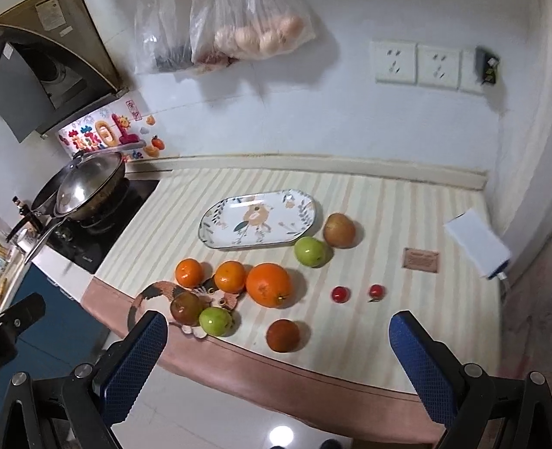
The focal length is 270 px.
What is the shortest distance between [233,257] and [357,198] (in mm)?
314

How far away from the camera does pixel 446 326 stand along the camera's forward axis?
36.6 cm

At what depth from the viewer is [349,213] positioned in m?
0.581

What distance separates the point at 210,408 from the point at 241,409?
161 millimetres

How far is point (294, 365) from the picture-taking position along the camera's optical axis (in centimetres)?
39.6

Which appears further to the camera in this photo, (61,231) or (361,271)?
(61,231)

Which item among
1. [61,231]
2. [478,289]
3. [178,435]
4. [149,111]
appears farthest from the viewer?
[178,435]

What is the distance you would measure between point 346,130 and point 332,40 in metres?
0.221

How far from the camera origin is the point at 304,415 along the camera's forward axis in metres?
0.341

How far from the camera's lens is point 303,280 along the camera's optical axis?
501 mm

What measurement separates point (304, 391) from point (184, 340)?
0.250 m

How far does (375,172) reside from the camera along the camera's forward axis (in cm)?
63.0

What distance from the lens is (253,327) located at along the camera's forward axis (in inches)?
18.03

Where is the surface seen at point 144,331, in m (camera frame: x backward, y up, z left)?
(-0.090, -0.041, 0.052)

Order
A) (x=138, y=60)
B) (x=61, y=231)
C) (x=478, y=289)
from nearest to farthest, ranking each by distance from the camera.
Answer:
1. (x=478, y=289)
2. (x=138, y=60)
3. (x=61, y=231)

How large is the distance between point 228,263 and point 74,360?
59.30 inches

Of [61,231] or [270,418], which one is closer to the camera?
[61,231]

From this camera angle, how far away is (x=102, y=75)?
0.569 m

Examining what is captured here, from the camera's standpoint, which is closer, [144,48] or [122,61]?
[144,48]

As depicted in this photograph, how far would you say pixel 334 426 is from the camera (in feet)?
1.053

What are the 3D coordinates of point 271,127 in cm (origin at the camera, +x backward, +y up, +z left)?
(-65.8, 24.8, 1.2)

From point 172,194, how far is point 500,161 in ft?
3.032

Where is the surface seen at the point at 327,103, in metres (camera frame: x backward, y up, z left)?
(-0.548, 0.271, -0.113)
